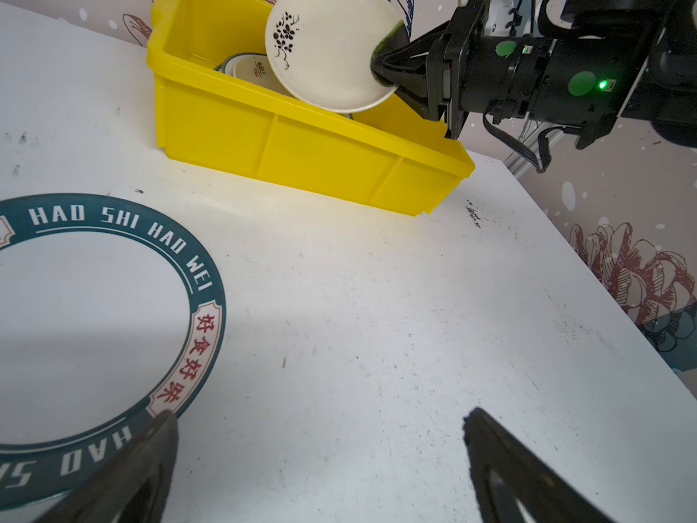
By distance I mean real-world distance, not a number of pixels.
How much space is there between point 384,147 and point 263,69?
0.21 meters

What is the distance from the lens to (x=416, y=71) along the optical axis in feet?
0.91

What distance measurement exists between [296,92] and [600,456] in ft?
1.59

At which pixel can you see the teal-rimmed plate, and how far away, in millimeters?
(53, 344), 160 millimeters

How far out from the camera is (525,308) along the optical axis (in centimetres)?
44.4

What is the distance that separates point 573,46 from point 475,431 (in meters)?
0.27

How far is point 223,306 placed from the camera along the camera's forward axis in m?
0.21

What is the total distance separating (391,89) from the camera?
0.31m

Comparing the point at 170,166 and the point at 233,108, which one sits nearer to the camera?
the point at 233,108

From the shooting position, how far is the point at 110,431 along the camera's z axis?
5.92 inches

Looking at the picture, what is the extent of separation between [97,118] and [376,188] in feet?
1.01

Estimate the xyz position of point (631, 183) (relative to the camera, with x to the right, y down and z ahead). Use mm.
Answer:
(560, -146, 643)

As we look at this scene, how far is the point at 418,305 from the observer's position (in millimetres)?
341

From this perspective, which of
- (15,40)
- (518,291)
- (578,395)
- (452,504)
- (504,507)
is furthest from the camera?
(518,291)

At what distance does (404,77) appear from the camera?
290 millimetres

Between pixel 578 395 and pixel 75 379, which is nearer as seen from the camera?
pixel 75 379

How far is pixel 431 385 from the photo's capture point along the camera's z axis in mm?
286

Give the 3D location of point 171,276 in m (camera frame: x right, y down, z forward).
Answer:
(-0.138, 0.010, 0.215)
